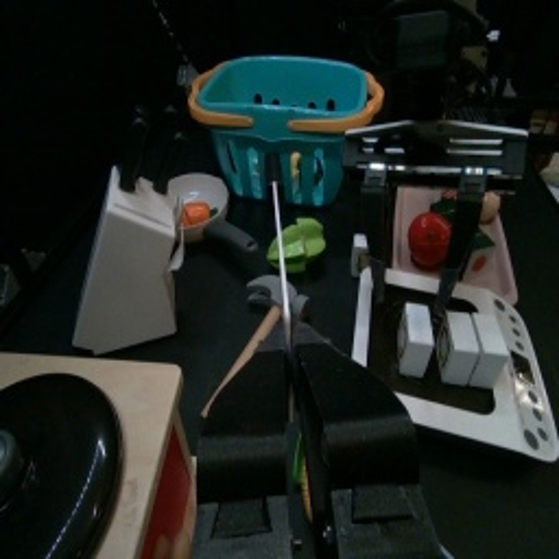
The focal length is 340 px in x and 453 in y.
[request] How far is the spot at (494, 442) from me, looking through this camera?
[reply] 11.7 in.
